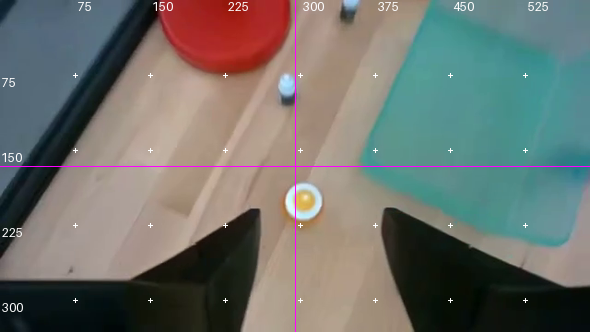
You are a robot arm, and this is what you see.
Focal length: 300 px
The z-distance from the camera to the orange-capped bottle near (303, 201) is 300 millimetres.
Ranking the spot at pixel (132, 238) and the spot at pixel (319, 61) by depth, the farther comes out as the spot at pixel (319, 61).
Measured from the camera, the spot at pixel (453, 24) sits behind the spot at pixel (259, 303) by 74 millimetres.
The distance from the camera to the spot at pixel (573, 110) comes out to 345 millimetres.
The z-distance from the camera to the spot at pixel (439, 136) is 332 millimetres.
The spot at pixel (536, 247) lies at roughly 310 millimetres from the camera.
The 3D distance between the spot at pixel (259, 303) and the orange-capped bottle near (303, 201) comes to 108 millimetres.
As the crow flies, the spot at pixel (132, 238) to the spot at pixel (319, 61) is 277 millimetres.
